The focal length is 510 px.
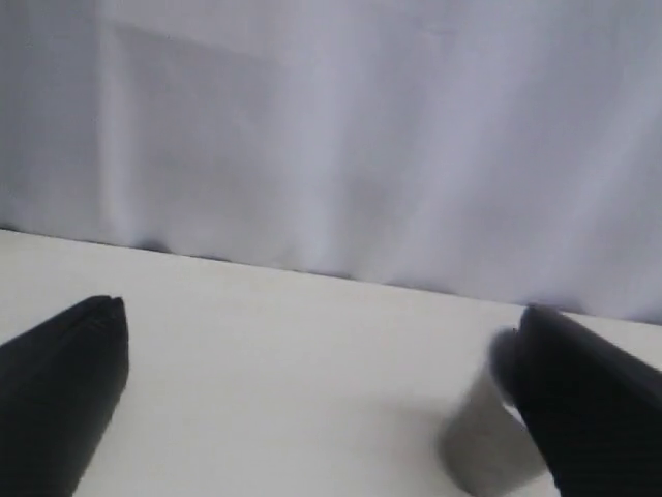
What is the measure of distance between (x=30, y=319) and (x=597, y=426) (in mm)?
441

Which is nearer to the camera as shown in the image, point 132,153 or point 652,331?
point 132,153

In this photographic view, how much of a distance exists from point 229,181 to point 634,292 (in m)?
0.470

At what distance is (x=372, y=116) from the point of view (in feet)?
1.334

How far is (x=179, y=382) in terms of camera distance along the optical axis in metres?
0.414

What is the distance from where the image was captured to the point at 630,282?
570mm

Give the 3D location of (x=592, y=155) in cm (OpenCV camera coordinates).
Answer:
(22.7, -6.0, 44.3)

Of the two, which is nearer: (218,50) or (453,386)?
(218,50)

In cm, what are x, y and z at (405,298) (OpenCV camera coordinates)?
(8.2, 7.8, 54.3)

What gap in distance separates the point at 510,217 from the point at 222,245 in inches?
11.12

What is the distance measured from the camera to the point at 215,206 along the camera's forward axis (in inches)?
18.48

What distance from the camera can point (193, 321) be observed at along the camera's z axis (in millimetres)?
458

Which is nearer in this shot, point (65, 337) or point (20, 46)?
point (65, 337)

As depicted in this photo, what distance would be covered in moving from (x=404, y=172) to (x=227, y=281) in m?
0.202

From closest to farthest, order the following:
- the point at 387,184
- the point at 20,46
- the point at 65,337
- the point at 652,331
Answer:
the point at 65,337 → the point at 20,46 → the point at 387,184 → the point at 652,331

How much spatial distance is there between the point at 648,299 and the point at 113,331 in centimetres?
64.2

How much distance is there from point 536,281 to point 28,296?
1.635 feet

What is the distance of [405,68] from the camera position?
37.7 cm

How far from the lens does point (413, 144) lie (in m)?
0.427

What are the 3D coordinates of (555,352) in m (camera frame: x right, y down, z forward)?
(0.045, 0.025, 0.102)

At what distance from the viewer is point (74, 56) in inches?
14.24

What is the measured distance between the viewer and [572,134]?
425 millimetres

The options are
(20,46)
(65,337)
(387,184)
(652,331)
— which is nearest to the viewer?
(65,337)
